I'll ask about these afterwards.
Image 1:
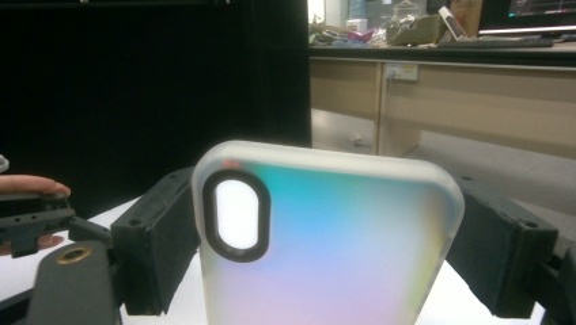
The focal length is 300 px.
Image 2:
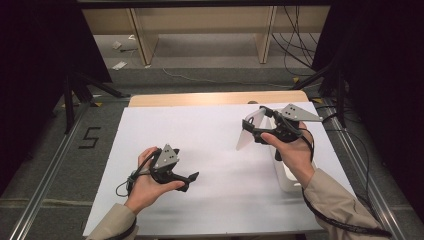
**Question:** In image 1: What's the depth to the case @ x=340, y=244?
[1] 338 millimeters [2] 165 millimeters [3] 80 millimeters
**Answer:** 3

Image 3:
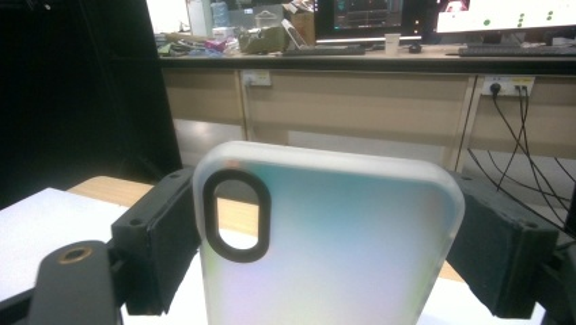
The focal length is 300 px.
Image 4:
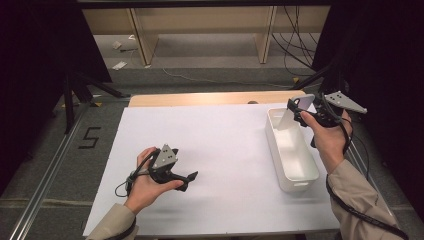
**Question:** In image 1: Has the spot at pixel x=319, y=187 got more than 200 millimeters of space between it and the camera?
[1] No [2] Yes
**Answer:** 1

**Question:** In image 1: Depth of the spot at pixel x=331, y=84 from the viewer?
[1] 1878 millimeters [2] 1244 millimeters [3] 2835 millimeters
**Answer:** 1

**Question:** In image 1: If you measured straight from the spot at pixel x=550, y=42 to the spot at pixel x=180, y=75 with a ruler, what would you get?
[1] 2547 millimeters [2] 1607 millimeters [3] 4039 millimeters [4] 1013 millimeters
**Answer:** 2

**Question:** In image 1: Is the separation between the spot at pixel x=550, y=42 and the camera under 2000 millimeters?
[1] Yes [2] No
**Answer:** 1

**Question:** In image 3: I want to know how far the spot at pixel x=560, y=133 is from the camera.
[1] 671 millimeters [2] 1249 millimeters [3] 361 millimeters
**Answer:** 2

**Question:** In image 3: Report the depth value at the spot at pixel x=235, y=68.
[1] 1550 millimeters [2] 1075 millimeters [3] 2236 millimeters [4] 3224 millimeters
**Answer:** 1

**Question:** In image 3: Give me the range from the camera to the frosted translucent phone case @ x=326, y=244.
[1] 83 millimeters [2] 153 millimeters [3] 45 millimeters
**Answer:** 1

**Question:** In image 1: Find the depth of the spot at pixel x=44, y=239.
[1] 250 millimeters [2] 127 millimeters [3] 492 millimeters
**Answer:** 1

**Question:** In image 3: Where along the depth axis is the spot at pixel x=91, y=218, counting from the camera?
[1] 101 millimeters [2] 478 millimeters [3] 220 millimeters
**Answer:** 2

